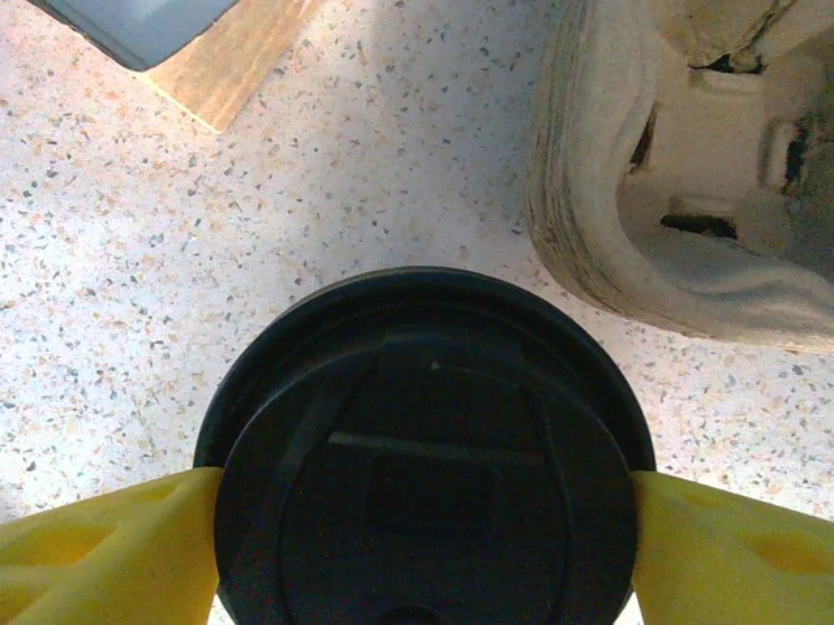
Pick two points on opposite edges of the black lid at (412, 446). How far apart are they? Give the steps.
True size ≈ 8.4 cm
Opposite edges: (198, 446), (650, 446)
Apparent size = 650 - 198 = 452 px
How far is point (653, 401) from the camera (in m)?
0.199
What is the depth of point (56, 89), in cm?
18.8
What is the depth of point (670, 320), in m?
0.114
